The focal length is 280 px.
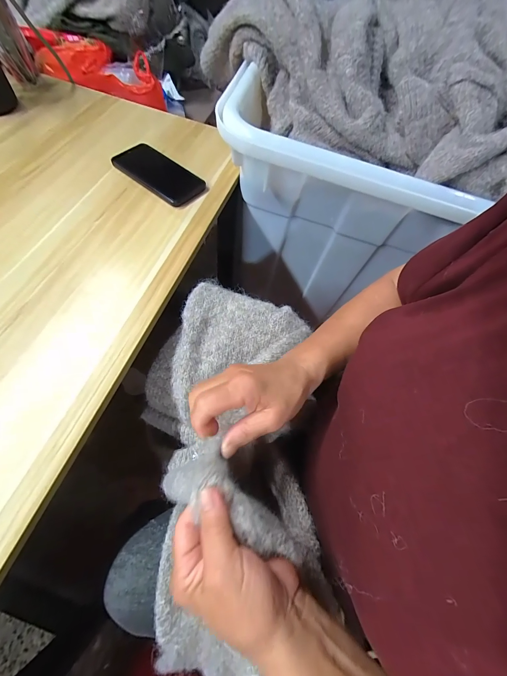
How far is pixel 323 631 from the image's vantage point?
181 mm

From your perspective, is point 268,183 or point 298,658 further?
point 268,183

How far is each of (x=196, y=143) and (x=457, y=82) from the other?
41.0 cm

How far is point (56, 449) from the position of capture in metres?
0.28

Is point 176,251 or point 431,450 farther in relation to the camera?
point 176,251

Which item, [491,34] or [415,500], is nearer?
[415,500]

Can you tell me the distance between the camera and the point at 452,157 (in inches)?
14.98

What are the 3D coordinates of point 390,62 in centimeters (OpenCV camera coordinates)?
(21.3, -42.9, 43.7)

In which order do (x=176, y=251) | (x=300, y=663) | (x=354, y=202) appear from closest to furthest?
(x=300, y=663)
(x=176, y=251)
(x=354, y=202)

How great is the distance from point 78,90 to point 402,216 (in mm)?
668

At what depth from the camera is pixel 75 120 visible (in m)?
0.52

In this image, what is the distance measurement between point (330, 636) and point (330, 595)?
0.08 metres

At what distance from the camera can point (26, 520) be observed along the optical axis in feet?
0.83

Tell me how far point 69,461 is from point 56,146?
0.52 meters

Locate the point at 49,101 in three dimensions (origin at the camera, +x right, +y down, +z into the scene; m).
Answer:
(-0.391, -0.453, 0.537)

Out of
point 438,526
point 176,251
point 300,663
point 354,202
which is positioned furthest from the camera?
point 354,202

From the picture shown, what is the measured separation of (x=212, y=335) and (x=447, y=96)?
18.18 inches

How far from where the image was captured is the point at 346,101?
0.43 meters

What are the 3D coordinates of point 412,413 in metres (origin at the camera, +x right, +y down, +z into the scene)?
(0.102, 0.049, 0.181)

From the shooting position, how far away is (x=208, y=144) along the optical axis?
0.54m

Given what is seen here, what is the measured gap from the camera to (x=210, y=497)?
199 mm

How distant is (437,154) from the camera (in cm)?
39.5

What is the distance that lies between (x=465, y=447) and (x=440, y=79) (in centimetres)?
50.9
